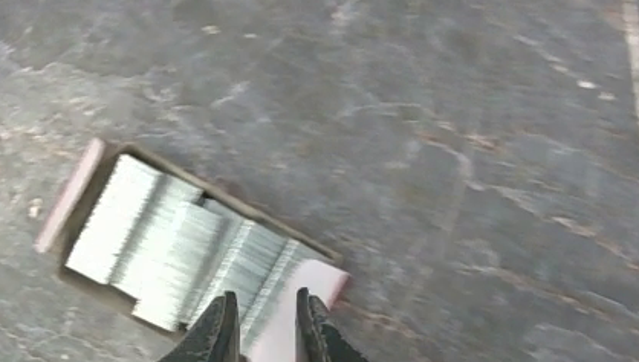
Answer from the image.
the spot at (188,323) camera depth ... 7 inches
the spot at (399,225) to the spot at (327,260) straight line ... 1 inch
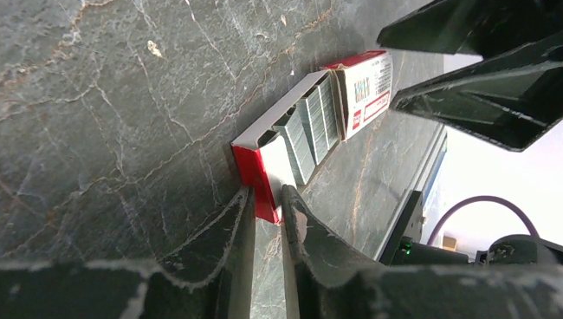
the spot at (239,127) camera depth ... 6 inches
the spot at (351,270) to the spot at (50,225) straight line ... 3 inches
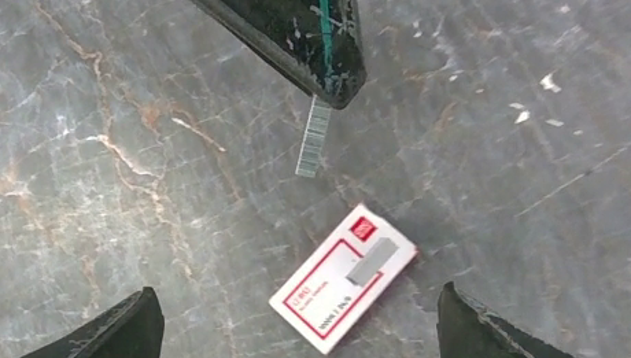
the spot at (132,327) camera depth ... 5 inches
the spot at (580,54) to the spot at (161,107) straight line ... 9 inches
